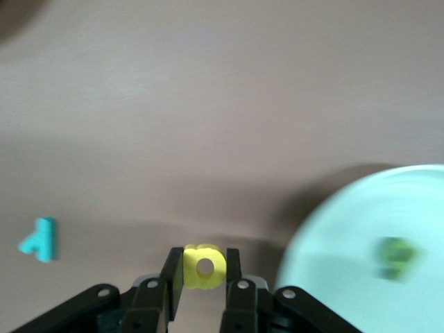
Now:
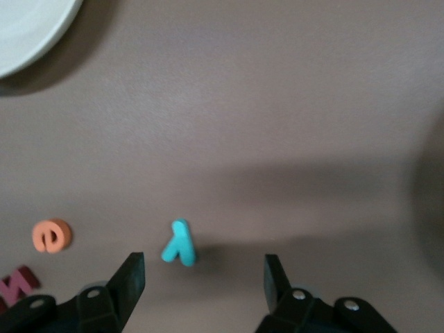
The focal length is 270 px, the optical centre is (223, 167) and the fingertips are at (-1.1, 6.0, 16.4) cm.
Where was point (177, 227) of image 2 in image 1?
[39, 223]
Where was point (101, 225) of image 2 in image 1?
out of view
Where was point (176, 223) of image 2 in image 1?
[39, 220]
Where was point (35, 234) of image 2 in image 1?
out of view
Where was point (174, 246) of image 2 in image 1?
[32, 241]
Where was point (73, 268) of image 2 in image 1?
out of view
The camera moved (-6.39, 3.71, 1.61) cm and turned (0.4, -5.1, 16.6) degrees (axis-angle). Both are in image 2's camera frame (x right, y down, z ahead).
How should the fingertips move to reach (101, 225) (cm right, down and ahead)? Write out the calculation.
Match in image 1: out of view, so can't triangulate
Depth ≈ 20.7 cm
Right of the camera ≈ -9.5 cm
Down from the camera ≈ 4.5 cm
From the fingertips = (right, down, depth) - fingertips = (-9.5, 4.5, 20.7) - (-1.1, 6.0, 16.4) = (-8.4, -1.5, 4.3) cm
Between the fingers? no
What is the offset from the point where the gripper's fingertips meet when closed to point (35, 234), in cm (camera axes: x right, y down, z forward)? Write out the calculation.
Match in image 1: out of view, so can't triangulate
Depth ≈ 20.1 cm
Right of the camera ≈ -14.3 cm
Down from the camera ≈ 5.0 cm
From the fingertips = (right, down, depth) - fingertips = (-14.3, 5.0, 20.1) - (-1.1, 6.0, 16.4) = (-13.2, -1.0, 3.7) cm
Between the fingers? no
